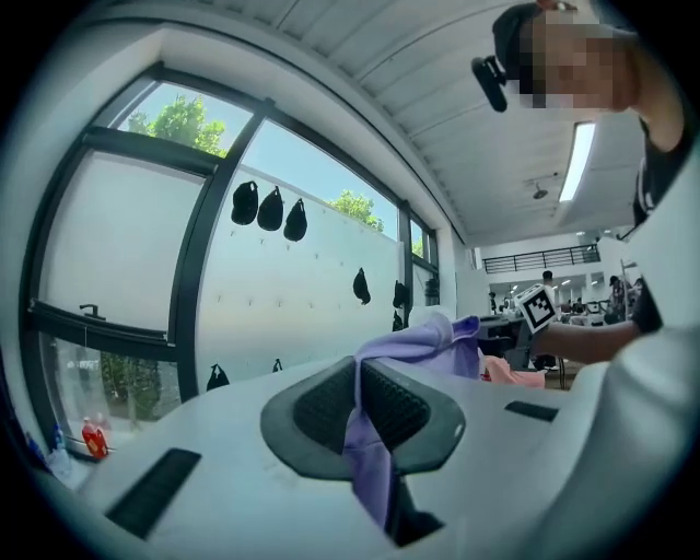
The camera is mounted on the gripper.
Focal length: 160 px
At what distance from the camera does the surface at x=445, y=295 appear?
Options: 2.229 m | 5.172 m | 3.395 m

2.229 m

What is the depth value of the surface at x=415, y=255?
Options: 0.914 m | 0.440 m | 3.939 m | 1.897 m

1.897 m

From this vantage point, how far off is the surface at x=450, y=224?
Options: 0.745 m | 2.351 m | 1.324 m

2.351 m

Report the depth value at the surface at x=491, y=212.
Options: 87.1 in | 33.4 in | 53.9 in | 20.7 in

87.1 in

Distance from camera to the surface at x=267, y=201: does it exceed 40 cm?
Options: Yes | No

Yes

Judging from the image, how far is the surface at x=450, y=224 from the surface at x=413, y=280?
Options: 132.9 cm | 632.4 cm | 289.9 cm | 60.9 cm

132.9 cm

